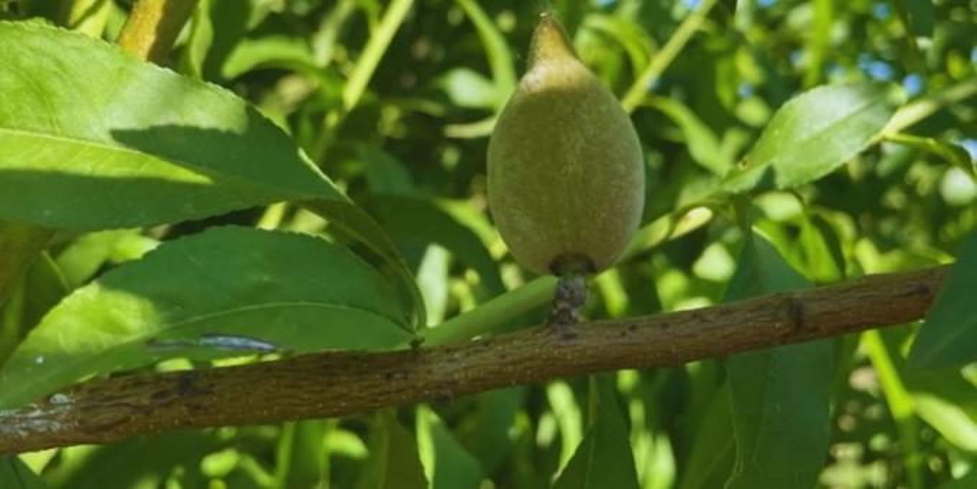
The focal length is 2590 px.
Judging from the image, the green unripe almond is about 3cm long.
Seen from the camera, the green unripe almond lies at a depth of 33cm.
Comparing how far the leaf near column 815, row 135 and the fruit stem near column 568, row 302 are from the camera, the nearer is the fruit stem.
The estimated distance from the leaf near column 815, row 135 to the fruit stem near column 568, row 302 is 8cm.
Side to side, the width of the green unripe almond is about 2cm.
